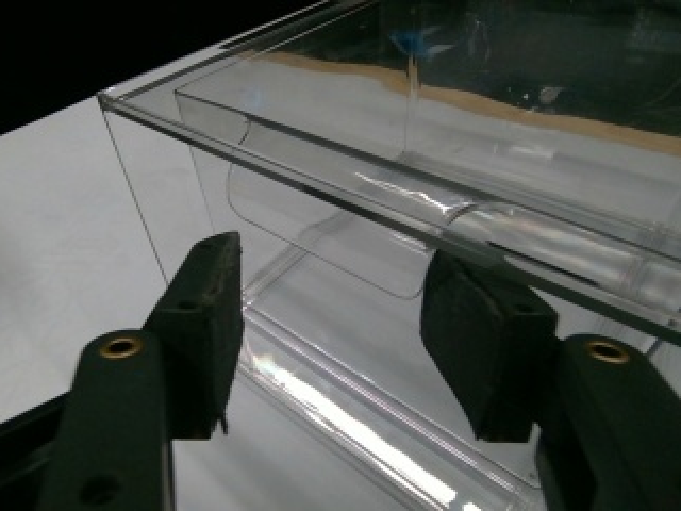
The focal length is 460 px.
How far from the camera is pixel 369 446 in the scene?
169 mm

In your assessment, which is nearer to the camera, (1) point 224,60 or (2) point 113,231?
(1) point 224,60

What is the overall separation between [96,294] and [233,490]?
0.424 ft

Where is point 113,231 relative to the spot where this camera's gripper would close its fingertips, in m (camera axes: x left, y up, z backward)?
(0.134, 0.021, -0.154)

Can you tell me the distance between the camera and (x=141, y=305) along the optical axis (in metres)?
0.222

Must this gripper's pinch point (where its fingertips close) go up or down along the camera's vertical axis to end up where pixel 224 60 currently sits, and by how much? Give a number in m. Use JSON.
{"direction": "up", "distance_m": 0.072}

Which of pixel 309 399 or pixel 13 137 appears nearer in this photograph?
pixel 309 399

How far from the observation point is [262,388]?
187 millimetres

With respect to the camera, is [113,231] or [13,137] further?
[13,137]

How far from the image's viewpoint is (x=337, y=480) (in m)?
0.161

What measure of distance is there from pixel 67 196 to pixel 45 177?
0.037 meters

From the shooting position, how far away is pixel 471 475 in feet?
0.528

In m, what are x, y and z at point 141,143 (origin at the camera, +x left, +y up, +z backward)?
(0.064, 0.036, -0.142)

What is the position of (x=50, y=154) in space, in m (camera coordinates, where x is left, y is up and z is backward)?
(0.228, 0.080, -0.341)

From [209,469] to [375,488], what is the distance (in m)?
0.059

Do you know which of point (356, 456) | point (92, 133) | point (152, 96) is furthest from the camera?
point (92, 133)

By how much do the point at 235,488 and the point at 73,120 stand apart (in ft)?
1.186

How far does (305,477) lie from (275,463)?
0.040ft

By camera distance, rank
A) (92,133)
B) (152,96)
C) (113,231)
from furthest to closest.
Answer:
(92,133)
(113,231)
(152,96)

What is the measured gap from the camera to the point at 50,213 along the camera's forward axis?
0.282m

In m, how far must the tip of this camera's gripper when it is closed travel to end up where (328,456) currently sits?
0.085

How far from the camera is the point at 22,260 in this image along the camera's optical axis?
249mm

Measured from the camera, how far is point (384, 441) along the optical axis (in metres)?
0.170

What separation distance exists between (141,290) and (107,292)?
0.018m

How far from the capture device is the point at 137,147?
14.2 centimetres

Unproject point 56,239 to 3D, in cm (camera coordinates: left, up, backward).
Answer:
(17.1, 1.0, -26.3)
